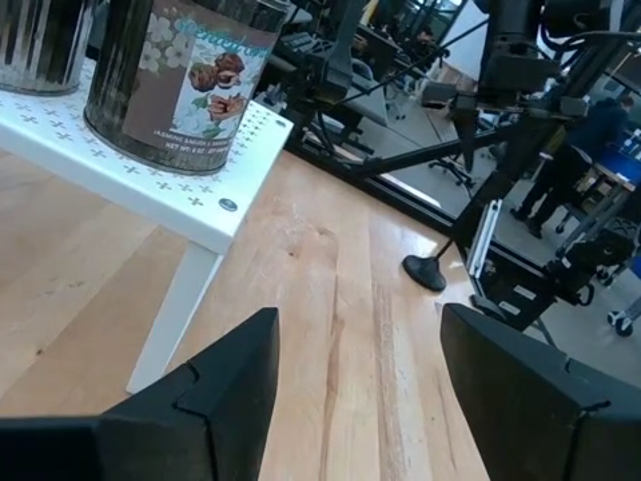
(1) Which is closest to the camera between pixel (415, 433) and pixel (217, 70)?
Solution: pixel (217, 70)
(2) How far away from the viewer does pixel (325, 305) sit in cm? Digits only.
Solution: 43.0
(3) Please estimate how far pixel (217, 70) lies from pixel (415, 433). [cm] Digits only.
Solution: 30.5
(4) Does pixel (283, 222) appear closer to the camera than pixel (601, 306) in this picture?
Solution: Yes
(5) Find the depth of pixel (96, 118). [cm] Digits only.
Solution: 20.0
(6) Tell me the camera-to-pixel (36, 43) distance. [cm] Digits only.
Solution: 19.1
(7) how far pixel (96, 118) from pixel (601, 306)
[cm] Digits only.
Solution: 475.9
